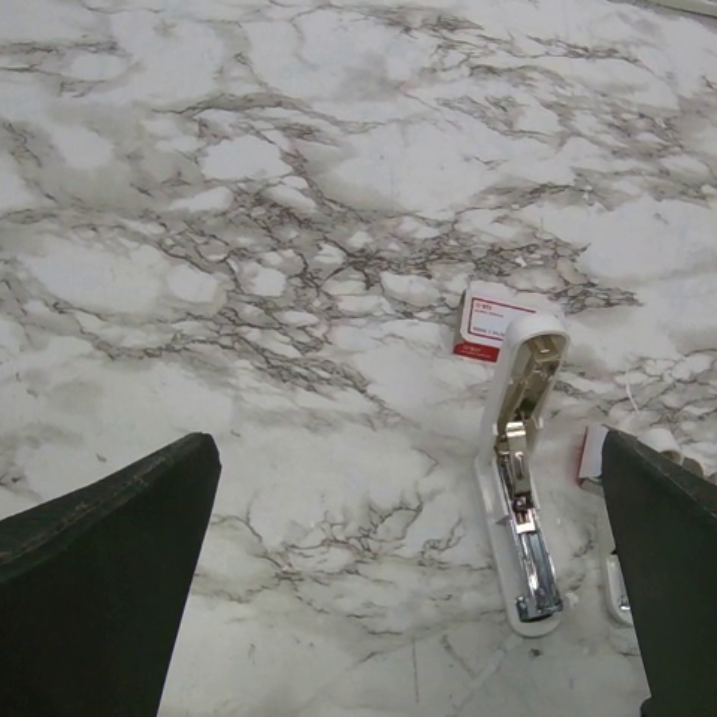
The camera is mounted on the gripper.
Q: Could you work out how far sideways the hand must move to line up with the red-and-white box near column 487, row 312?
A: Should be 40 mm to the right.
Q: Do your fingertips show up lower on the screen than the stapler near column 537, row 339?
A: Yes.
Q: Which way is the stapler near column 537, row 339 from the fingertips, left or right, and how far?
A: Approximately 54 mm to the right.
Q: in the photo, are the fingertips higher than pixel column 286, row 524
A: Yes.
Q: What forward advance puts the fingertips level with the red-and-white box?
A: I'd say 208 mm.
